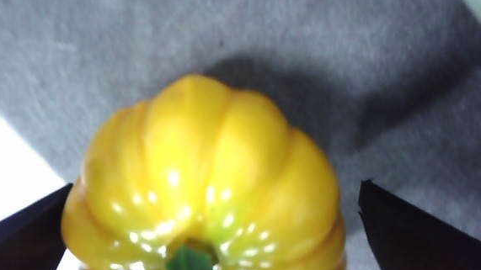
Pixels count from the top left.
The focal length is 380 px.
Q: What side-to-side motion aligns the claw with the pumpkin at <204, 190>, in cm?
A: 0.4 cm left
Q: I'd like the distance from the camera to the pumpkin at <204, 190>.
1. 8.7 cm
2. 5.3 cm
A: 1. 8.7 cm
